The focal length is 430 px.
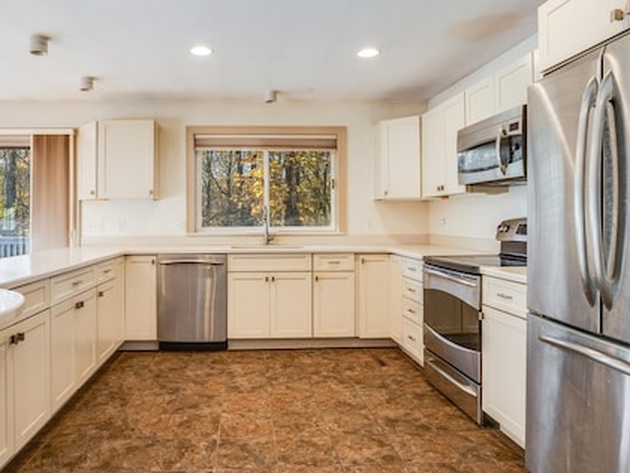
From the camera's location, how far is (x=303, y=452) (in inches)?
84.8

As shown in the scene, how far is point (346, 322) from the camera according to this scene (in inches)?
154

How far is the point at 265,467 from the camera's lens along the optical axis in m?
2.00

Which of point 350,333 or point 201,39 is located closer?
point 201,39

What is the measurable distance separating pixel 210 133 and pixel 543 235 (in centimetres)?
325

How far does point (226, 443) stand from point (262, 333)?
63.8 inches

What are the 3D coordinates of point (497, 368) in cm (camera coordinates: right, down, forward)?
(96, 71, 241)

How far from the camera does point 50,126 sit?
4022mm

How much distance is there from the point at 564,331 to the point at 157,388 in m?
2.44

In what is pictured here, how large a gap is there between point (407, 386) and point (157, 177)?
2.94 metres

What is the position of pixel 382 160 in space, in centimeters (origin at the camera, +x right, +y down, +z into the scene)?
(63, -73, 424)

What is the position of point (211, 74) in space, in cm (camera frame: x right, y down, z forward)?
(-86, -134, 344)

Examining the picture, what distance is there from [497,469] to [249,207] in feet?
10.1

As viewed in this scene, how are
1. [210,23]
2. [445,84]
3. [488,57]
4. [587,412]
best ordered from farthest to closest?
1. [445,84]
2. [488,57]
3. [210,23]
4. [587,412]

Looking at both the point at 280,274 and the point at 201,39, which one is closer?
the point at 201,39

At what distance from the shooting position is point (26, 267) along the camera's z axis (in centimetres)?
226

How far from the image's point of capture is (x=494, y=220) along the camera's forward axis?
3.42 metres

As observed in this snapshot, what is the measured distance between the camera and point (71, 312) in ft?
8.15

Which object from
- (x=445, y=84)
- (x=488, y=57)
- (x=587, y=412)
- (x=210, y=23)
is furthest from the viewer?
(x=445, y=84)

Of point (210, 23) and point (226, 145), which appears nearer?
point (210, 23)

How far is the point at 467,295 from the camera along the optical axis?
2623 mm

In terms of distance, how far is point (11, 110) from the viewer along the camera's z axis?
3974 millimetres

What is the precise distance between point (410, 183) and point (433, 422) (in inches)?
85.6
